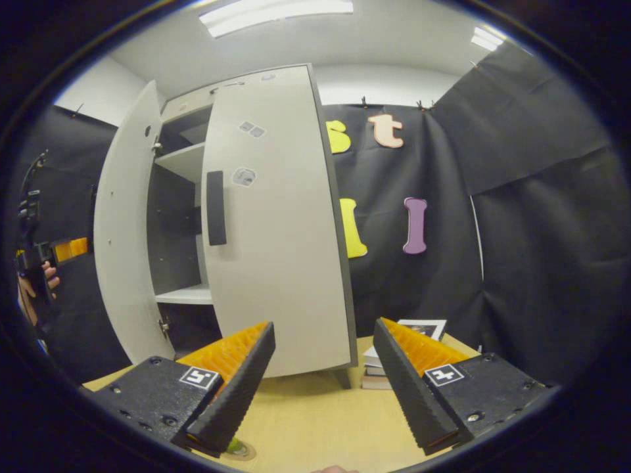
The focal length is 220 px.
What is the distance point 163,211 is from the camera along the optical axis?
515 millimetres

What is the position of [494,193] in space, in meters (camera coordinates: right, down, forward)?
(0.800, -0.227, 0.670)

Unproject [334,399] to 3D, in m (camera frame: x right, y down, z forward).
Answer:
(0.047, 0.477, 0.385)

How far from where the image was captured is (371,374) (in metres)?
0.43

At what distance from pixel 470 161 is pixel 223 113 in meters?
1.05

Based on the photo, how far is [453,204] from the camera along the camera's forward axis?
853 millimetres

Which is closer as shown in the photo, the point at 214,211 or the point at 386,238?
the point at 214,211

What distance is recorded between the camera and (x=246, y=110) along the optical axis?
1.280ft

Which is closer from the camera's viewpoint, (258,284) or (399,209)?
(258,284)

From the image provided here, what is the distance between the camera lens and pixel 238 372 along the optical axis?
0.08m

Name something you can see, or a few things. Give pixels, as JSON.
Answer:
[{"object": "light wooden worktop", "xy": [317, 420]}, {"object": "round coaster", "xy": [243, 453]}]

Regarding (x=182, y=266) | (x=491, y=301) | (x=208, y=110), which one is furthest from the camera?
(x=491, y=301)

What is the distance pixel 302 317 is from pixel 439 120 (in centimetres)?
128.3

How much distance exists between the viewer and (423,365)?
75 millimetres

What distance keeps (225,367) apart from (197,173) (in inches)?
29.02

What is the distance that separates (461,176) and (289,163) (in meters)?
0.92

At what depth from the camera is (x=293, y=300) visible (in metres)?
0.37

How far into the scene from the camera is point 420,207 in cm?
88.5
